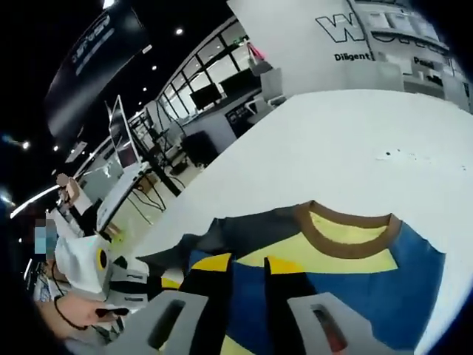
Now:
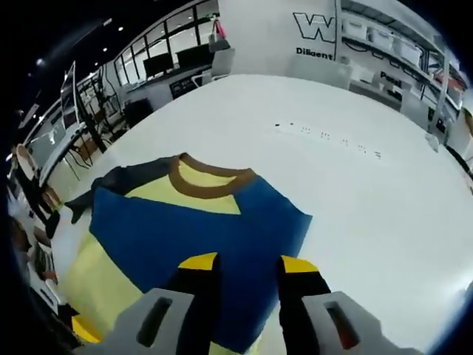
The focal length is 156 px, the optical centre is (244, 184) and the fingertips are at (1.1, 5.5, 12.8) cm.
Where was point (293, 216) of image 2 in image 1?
[434, 258]
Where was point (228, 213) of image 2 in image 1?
[385, 270]
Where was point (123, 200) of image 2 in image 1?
[244, 270]
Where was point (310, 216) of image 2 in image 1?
[444, 254]
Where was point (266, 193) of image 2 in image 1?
[411, 239]
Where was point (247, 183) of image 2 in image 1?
[396, 232]
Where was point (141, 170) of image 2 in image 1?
[259, 227]
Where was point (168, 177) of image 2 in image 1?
[302, 235]
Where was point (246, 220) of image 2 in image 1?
[404, 273]
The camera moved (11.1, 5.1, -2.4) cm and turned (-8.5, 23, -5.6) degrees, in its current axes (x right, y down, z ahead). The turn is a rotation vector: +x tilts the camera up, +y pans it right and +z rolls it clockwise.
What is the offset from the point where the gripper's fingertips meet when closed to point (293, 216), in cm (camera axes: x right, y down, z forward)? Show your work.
Match in image 1: (434, 258)
Lens distortion: too large to triangulate
Depth ≈ 16.7 cm
Right of the camera ≈ 5.4 cm
Down from the camera ≈ 3.6 cm
From the fingertips = (right, down, depth) - fingertips = (5.4, 3.6, 16.7) - (1.1, 5.5, 12.8) = (4.3, -1.9, 3.9) cm
Between the fingers? no
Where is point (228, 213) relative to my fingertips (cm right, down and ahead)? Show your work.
Match in image 1: (385, 270)
Lens distortion: too large to triangulate
Depth ≈ 18.0 cm
Right of the camera ≈ -2.0 cm
Down from the camera ≈ 3.4 cm
From the fingertips = (right, down, depth) - fingertips = (-2.0, 3.4, 18.0) - (1.1, 5.5, 12.8) = (-3.1, -2.1, 5.2) cm
Between the fingers? no
